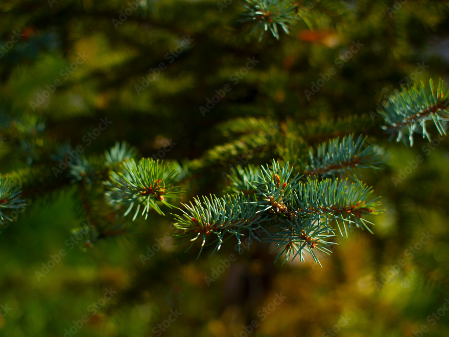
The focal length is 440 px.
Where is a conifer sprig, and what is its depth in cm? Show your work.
Position in the image: (218, 218)
Opposite edges: (174, 222), (265, 216)
Apparent size = sqrt((265 - 174)**2 + (222 - 216)**2) = 91 px
Actual size ~ 8.0 cm
Depth = focal length * actual size / apparent size = 440 * 8.0 / 91 = 38.7 cm
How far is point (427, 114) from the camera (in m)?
0.422
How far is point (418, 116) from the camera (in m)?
0.427
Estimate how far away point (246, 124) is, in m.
0.517
